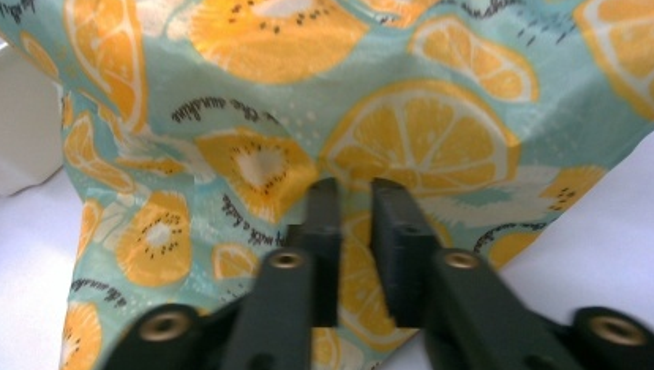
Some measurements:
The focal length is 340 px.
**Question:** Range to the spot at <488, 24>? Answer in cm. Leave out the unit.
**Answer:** 8.7

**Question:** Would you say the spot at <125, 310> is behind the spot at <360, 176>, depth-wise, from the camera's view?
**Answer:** Yes

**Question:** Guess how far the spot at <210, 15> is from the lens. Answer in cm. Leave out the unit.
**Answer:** 8.1

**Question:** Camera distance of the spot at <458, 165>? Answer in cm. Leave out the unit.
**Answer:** 9.4

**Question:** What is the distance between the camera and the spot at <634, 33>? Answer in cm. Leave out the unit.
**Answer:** 8.3

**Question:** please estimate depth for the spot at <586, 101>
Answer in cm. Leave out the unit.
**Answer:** 8.6

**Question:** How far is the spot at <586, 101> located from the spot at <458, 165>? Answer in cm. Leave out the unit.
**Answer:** 3.4

